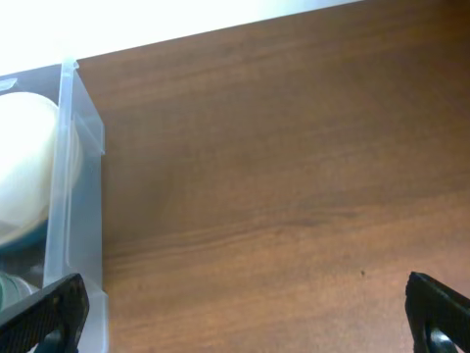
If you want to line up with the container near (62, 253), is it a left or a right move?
Left
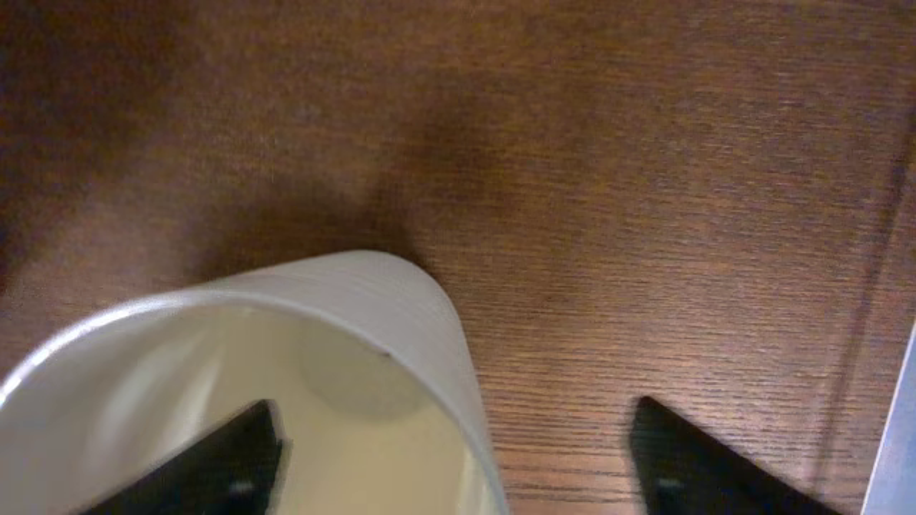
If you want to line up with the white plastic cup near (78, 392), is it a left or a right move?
Left
